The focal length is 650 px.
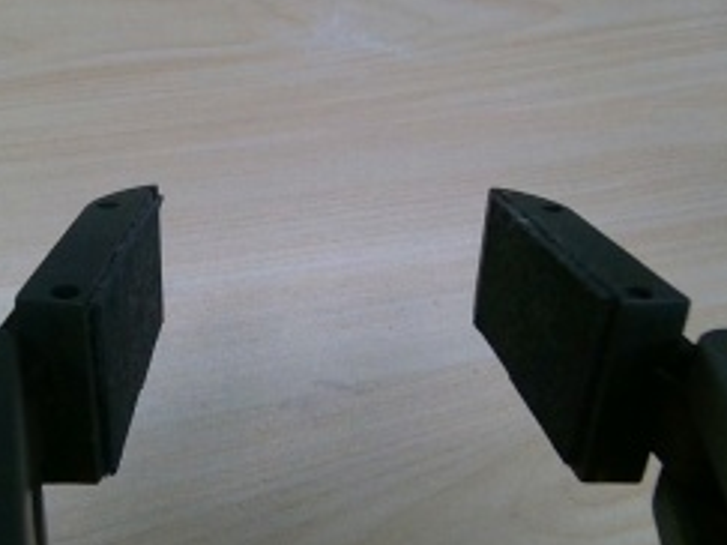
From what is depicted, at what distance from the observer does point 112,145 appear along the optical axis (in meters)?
0.180

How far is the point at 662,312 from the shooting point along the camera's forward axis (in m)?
0.083

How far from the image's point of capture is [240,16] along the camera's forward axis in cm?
22.1

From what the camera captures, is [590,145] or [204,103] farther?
[590,145]

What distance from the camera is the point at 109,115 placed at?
18.5cm

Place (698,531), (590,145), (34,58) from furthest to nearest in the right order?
(590,145) → (34,58) → (698,531)

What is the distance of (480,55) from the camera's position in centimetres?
23.8

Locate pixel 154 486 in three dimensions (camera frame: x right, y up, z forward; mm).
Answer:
(-45, -45, 135)

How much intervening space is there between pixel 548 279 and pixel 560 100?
0.513 feet

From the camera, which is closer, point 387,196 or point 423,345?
point 423,345

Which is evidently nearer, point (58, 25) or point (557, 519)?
point (557, 519)

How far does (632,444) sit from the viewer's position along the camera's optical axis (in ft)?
0.295

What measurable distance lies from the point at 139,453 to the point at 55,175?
82 millimetres

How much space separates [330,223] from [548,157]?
8.0 cm

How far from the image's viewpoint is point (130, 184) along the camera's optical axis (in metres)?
0.174

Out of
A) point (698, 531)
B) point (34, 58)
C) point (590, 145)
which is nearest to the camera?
point (698, 531)

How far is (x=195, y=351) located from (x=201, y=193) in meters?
0.048

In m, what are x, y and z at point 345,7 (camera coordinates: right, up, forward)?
(-0.007, 0.098, 0.236)

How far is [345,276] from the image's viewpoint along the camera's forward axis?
174mm

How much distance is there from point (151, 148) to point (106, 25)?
57 mm

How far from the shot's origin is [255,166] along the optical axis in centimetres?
18.8

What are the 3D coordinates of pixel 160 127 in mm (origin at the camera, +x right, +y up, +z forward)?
(-61, 44, 187)

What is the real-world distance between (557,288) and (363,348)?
0.255 ft
